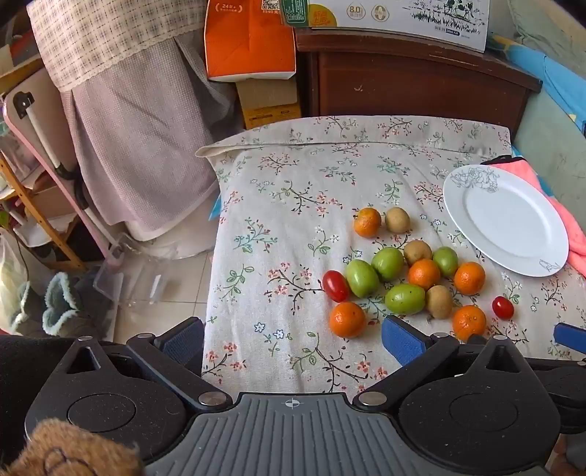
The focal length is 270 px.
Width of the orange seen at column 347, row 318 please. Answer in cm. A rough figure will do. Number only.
3
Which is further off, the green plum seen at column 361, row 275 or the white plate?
white plate
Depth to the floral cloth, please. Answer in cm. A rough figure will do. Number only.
34
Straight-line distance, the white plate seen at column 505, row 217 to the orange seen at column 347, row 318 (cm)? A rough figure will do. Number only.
27
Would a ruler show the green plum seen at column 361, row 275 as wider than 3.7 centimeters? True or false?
false
